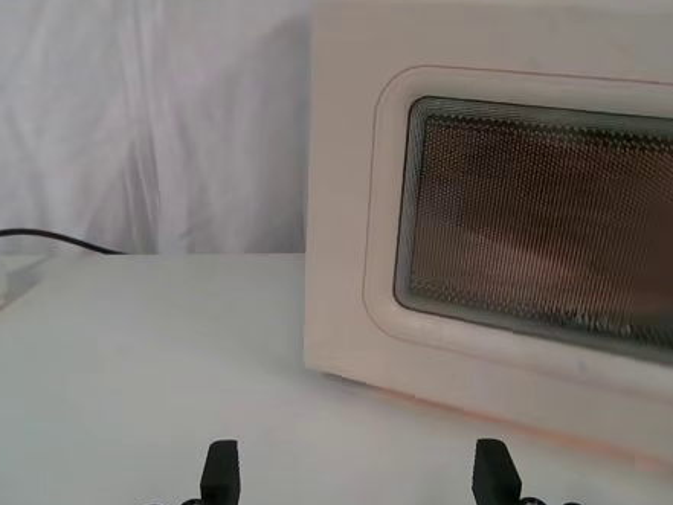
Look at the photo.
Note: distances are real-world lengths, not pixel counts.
What's the as-the-crow-flies distance from the spot at pixel <31, 221> to the spot at pixel <434, 299>? Tell me briefly.
Answer: It comes to 48.9 cm.
Is the gap between the camera and the spot at pixel <434, 299> smaller than 60 cm? Write 1 for yes and 0 for no.
Answer: 1
Which lies at the greater depth: the spot at pixel <31, 221> or the spot at pixel <666, 402>? Tell me briefly.
Answer: It would be the spot at pixel <31, 221>.
